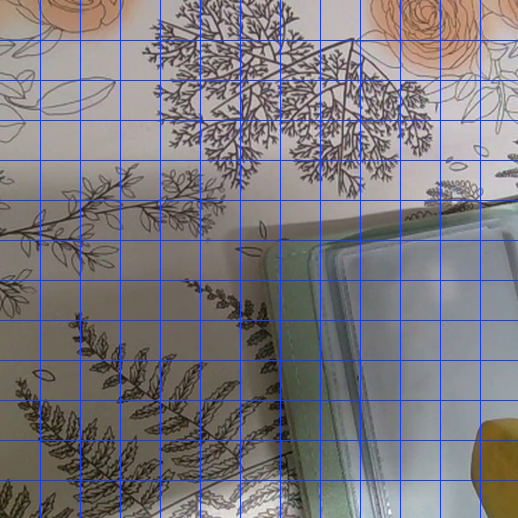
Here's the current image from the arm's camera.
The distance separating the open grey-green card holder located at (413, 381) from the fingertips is 64 mm.
